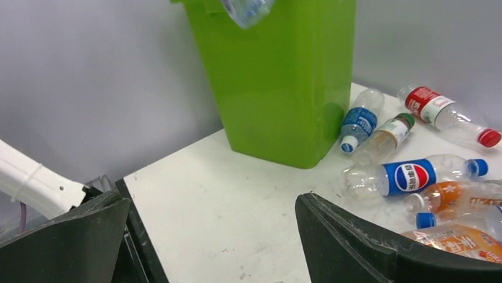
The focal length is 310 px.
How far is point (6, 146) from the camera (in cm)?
45.9
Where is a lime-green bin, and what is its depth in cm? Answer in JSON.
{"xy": [276, 64], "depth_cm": 53.7}
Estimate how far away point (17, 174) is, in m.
0.46
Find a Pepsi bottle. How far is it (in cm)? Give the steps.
Location: (401, 177)
Edges: (344, 183), (487, 166)
Span in the image = sqrt((487 - 344)**2 + (183 - 166)**2) = 144 px
Actual span ~ 23.6 cm
Distance from the camera = focal length * actual span / span in the image = 310 * 23.6 / 144 = 50.8 cm
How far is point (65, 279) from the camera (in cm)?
9.1
